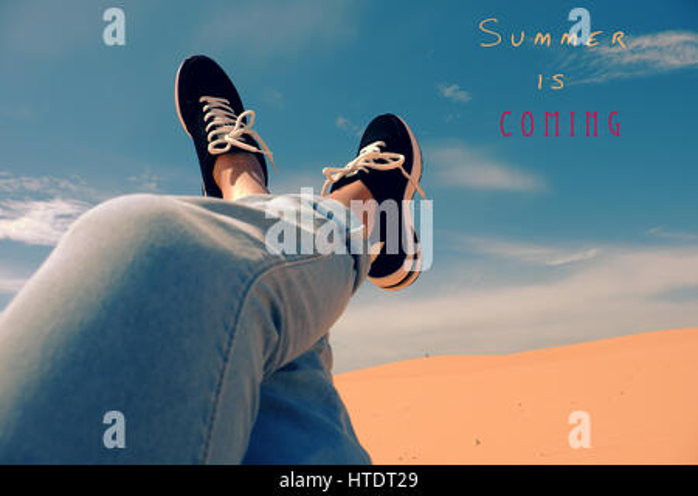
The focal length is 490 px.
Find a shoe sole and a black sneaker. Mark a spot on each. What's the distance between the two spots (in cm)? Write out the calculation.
Shoe sole: at (410, 191), depth: about 72.7 cm
Black sneaker: at (388, 191), depth: about 70.7 cm
Offset across the image: about 3.4 cm
Depth offset = 72.7 - 70.7 = 2.0 cm
Total distance = sqrt(offset across the image^2 + depth offset^2) = sqrt(3.4^2 + 2.0^2) = 3.9 cm
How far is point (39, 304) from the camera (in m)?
0.246
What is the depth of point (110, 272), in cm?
25.0
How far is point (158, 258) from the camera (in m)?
0.254
